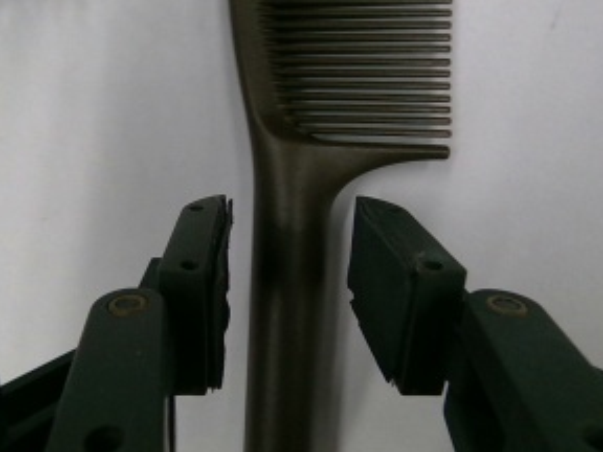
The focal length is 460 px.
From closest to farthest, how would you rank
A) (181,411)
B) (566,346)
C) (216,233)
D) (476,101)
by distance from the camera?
(566,346), (216,233), (476,101), (181,411)

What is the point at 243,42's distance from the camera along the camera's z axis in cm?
9.8

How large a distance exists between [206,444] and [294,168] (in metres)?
0.09

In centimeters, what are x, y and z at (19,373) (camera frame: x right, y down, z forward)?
(-9.1, 4.8, 13.7)

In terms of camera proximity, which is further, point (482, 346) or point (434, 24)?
point (434, 24)

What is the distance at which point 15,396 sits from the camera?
58mm

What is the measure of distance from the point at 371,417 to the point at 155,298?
0.08 m

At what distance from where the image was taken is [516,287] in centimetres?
11.6

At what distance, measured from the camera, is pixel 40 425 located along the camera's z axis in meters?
0.06

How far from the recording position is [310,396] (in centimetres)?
10.4

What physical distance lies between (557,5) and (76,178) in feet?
0.41

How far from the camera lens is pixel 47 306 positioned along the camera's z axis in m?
0.13

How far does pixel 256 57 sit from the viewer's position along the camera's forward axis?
9.7cm

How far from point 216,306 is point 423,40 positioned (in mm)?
68

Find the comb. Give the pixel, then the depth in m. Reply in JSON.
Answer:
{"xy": [308, 193], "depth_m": 0.098}

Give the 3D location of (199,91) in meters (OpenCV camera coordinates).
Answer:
(-0.026, -0.035, 0.116)

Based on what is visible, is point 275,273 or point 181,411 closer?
point 275,273

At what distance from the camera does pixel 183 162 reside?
11.9 centimetres
